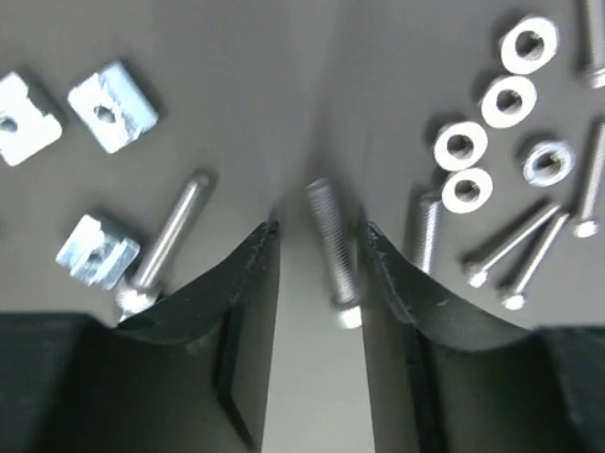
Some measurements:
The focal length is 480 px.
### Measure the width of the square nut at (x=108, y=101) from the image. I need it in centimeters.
1.7cm

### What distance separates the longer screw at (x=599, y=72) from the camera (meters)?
0.127m

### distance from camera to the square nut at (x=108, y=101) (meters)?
0.128m

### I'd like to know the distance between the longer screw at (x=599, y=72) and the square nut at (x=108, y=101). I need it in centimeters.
13.1cm

